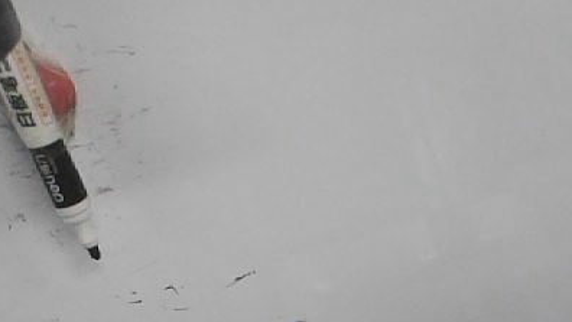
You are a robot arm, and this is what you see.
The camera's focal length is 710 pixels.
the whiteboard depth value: 35 centimeters.
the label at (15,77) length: 4 centimeters.
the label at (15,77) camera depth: 27 centimeters.
